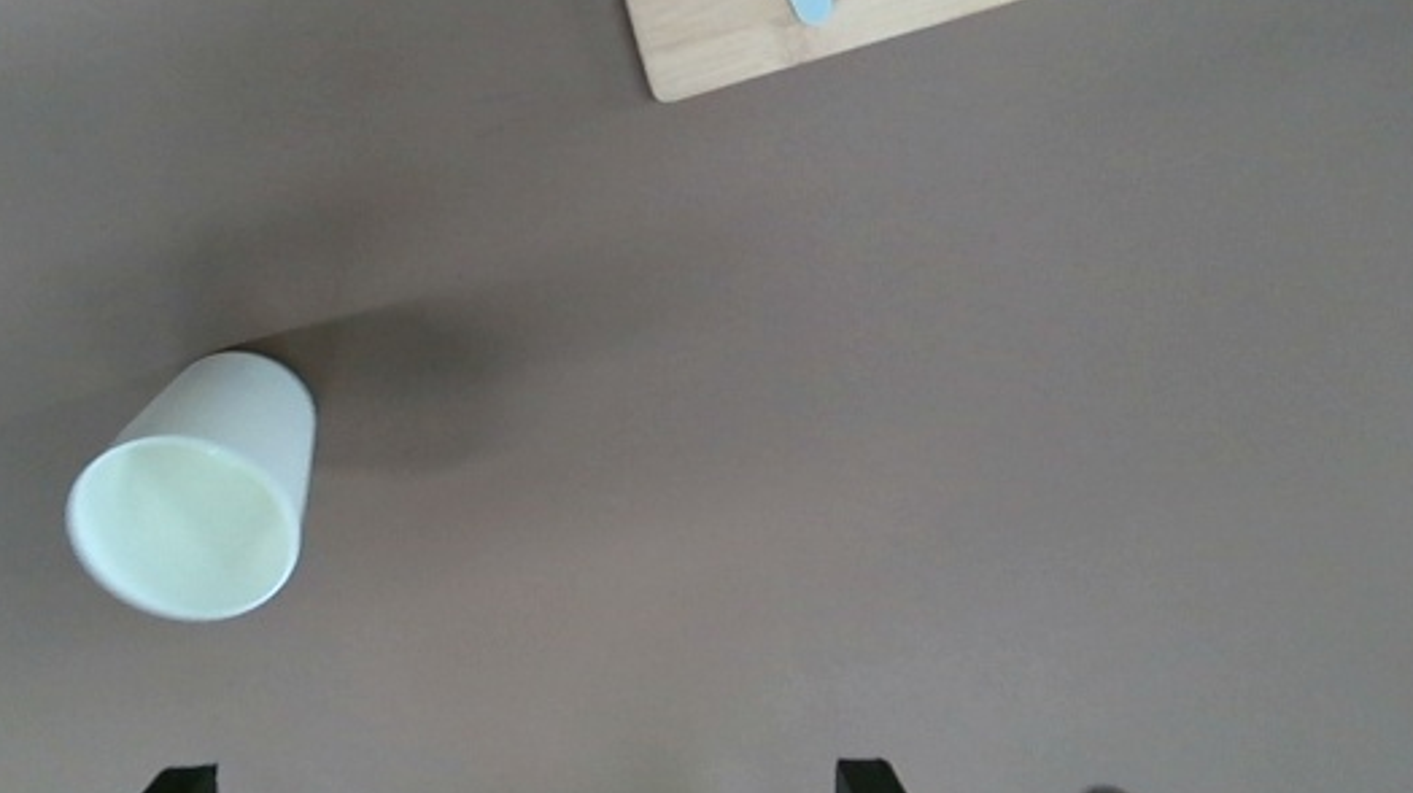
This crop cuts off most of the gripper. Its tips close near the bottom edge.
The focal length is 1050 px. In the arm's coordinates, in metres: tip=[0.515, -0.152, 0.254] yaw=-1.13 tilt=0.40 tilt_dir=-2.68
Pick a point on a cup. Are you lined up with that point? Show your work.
Cup: pixel (187, 513)
Where the gripper would land: (554, 221)
Offset right in the image ≈ -0.143 m
Offset up in the image ≈ -0.101 m
Image right, in the arm's axes = (cos(yaw), sin(yaw)) = (cos(-1.13), sin(-1.13)) = (0.427, -0.904)
Image up, in the arm's axes = (-sin(yaw), cos(yaw)) = (0.904, 0.427)
Move = offset right × image right + offset up × image up = -0.143 × (0.427, -0.904) + (-0.101) × (0.904, 0.427) = (-0.152, 0.086) m
Goal = tip + move = (0.515, -0.152) + (-0.152, 0.086) = (0.363, -0.066) m
Length of the move = √((-0.152)² + 0.086²) = 0.175 m
Lined up (within 0.02 m)? 0.175 ≥ 0.02, so no
